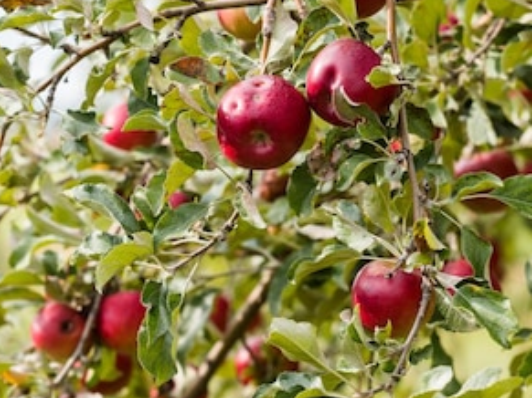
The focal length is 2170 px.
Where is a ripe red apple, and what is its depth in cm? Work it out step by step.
Location: (262, 121)
Edges: (231, 161), (291, 84)
Apparent span = √((291 − 231)² + (161 − 84)²) = 98 px
True span ≈ 6.8 cm
Depth = focal length × true span ÷ apparent span = 2170 × 6.8 ÷ 98 = 150.6 cm
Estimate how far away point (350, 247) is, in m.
1.50
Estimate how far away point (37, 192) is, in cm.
200.7
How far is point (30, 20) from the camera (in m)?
1.66
